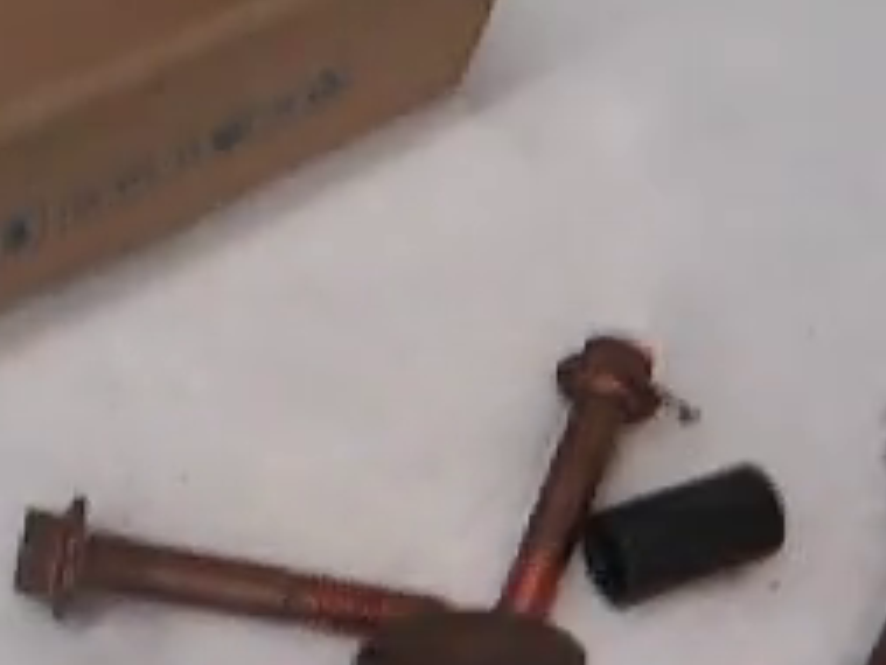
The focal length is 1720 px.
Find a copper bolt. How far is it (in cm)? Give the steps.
Location: (611, 386)
Edge pixels: (505, 582), (632, 345)
Apparent span = √((632 - 505)² + (582 - 345)²) = 269 px
Real span ≈ 5.3 cm
Depth = focal length · real span / apparent span = 1720 · 5.3 / 269 = 33.9 cm
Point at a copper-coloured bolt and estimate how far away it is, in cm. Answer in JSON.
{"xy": [68, 558], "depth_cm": 29.5}
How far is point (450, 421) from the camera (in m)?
0.328
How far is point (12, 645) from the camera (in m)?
0.292
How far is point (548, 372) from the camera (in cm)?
33.7
